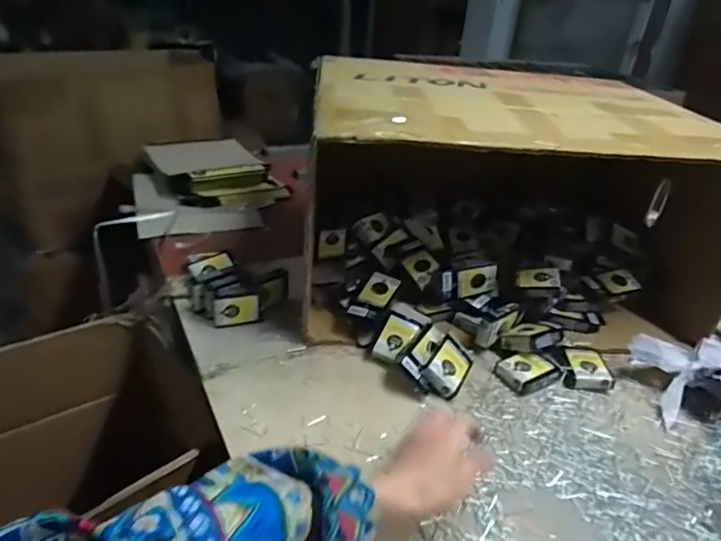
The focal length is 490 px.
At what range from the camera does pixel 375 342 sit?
691mm

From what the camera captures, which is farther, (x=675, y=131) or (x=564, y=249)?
(x=564, y=249)

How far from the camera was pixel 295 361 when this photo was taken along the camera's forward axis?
67.5 centimetres

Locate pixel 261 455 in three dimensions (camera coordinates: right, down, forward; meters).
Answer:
(-0.080, 0.150, 0.401)

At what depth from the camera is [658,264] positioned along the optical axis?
83.6 cm

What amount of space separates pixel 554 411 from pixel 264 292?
430mm

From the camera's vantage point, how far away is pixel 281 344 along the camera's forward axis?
69.6 cm

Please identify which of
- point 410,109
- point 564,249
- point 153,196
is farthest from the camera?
point 153,196

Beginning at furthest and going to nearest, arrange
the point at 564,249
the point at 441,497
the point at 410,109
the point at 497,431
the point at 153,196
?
the point at 153,196 > the point at 564,249 > the point at 410,109 > the point at 497,431 > the point at 441,497

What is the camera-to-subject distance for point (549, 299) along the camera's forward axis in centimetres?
74.6

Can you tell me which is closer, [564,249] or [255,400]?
[255,400]

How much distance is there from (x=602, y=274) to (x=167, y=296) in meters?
0.692

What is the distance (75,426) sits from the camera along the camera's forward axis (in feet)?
2.699

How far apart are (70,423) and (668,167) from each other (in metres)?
1.090

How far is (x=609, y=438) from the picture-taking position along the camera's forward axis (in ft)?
1.957

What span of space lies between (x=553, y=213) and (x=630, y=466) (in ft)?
1.618

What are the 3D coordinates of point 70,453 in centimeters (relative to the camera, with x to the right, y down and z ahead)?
(-49.7, 31.5, 84.8)

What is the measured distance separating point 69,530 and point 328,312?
1.678 feet

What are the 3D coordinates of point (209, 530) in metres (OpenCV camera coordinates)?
(-0.094, 0.162, 0.307)

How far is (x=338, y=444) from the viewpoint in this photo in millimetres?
569

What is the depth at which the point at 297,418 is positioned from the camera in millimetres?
587

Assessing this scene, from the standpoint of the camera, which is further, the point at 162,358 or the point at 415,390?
the point at 162,358

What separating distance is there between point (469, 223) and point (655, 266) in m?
0.319
